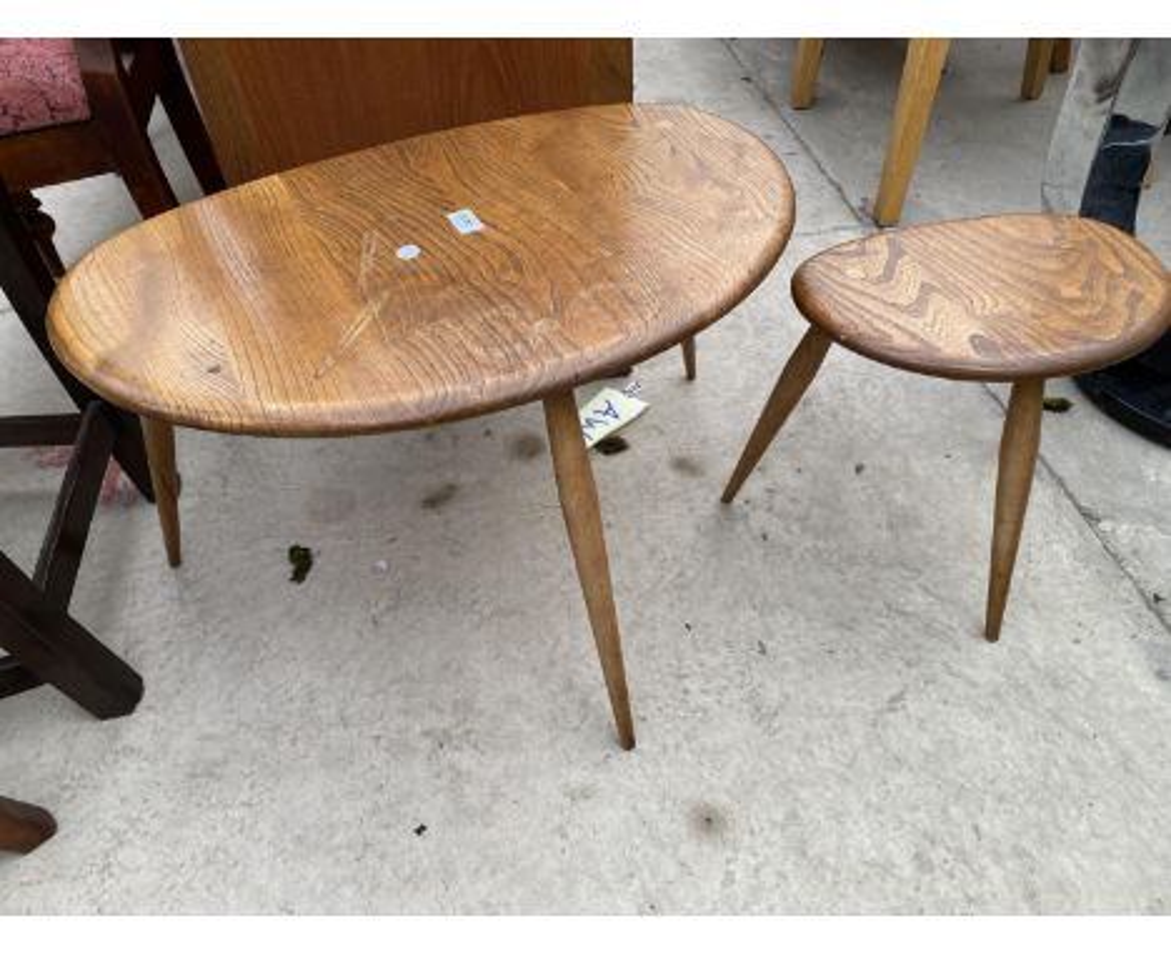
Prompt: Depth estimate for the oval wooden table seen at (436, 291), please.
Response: Estimated at 33.8 inches.

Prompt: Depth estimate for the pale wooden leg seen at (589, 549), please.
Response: Estimated at 35.2 inches.

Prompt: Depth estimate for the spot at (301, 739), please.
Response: Estimated at 40.6 inches.

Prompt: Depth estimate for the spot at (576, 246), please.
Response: Estimated at 34.9 inches.

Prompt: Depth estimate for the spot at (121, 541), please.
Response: Estimated at 47.8 inches.

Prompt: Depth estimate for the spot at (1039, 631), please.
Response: Estimated at 41.9 inches.

